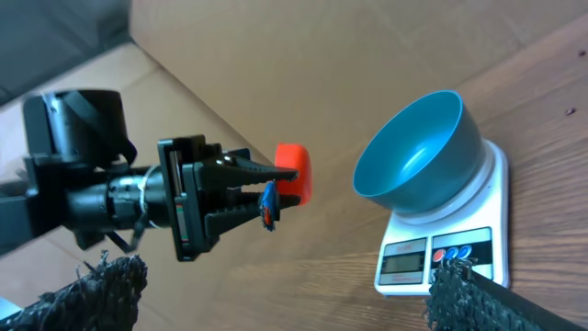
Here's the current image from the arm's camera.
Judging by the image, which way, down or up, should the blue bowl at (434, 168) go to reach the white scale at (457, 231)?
down

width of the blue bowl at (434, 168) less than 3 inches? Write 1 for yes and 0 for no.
0

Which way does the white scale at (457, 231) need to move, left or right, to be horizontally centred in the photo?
left

